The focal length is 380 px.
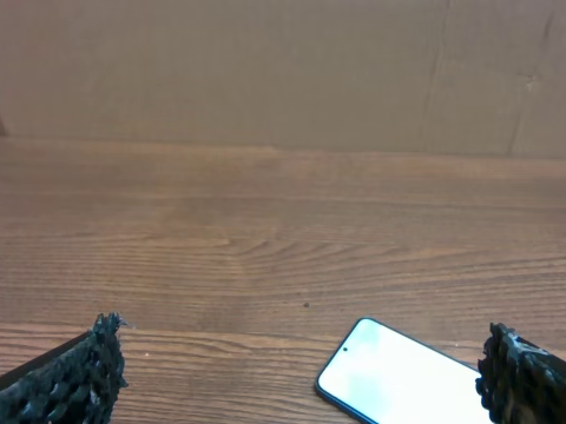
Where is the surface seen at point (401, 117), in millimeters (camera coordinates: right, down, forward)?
(182, -146, 577)

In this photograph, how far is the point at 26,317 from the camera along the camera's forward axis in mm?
318

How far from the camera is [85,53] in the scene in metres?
0.571

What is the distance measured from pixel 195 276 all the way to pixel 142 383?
0.360 feet

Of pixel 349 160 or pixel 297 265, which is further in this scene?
pixel 349 160

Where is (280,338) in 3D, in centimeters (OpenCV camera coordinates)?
(-0.2, 9.7, 29.5)

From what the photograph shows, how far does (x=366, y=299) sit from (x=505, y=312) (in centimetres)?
11.8

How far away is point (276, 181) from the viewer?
20.32 inches

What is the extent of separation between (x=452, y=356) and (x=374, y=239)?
15.2 centimetres

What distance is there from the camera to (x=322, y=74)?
1.825ft

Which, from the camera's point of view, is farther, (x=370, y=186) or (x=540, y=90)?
(x=540, y=90)

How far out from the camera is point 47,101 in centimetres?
61.4

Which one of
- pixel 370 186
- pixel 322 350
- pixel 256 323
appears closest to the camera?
pixel 322 350

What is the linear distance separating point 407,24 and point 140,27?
370mm

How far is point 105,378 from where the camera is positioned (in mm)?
91

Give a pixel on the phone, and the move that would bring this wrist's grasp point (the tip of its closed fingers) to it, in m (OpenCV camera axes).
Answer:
(401, 379), offset (0.075, 0.080, 0.158)

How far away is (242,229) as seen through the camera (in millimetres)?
421

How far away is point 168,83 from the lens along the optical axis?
582 mm
